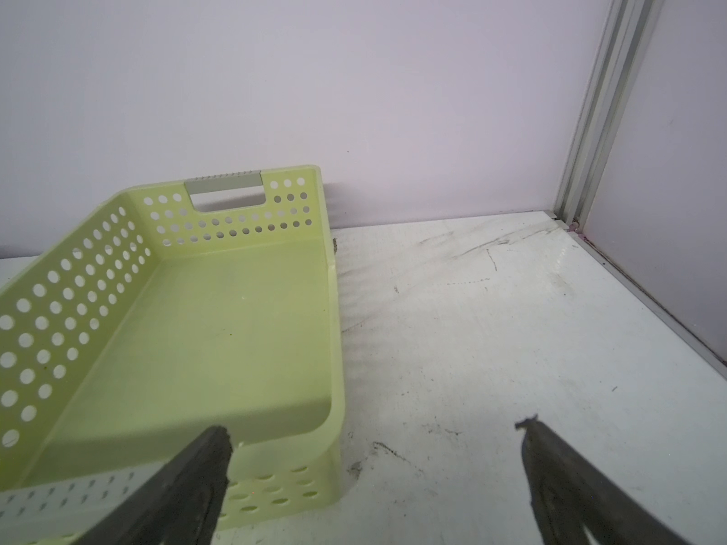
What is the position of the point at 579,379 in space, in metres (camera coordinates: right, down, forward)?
(0.152, 0.070, 0.214)

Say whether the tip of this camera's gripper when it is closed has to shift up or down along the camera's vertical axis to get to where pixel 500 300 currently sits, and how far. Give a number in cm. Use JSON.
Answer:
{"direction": "up", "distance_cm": 2.4}

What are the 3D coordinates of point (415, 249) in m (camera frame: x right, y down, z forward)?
(0.060, -0.025, 0.347)

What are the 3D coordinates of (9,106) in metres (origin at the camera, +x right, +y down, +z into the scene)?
(-0.385, -0.169, 0.337)

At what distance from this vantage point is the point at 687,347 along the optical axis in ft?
0.75

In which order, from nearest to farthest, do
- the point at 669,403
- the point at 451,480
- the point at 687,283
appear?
the point at 451,480
the point at 669,403
the point at 687,283

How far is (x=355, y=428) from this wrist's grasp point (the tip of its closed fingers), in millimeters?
108

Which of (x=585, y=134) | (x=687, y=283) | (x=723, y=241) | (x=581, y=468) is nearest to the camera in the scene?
(x=581, y=468)

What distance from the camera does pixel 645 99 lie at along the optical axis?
301mm

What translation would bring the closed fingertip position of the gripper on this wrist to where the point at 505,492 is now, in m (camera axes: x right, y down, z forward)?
(0.075, 0.063, 0.069)

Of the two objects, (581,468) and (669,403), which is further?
(669,403)

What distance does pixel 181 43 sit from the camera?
0.31 m

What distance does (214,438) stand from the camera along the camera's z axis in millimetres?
90

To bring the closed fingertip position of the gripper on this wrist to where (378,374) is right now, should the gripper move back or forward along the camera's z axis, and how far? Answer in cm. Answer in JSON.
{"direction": "forward", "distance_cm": 12.8}

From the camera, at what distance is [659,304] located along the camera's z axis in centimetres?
30.3

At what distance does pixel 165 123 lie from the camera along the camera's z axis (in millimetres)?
353

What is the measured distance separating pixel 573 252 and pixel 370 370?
25.7 cm

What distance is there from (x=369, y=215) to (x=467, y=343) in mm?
237

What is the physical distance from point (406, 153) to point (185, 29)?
26.1 centimetres

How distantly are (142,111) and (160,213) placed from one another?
113 millimetres

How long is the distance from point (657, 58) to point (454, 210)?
9.45 inches

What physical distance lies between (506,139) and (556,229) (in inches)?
4.81

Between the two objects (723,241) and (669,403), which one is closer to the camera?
(669,403)

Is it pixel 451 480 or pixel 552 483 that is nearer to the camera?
pixel 552 483

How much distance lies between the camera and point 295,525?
0.533 ft

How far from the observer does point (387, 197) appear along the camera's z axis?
41.4 centimetres

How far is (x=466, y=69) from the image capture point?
13.16 inches
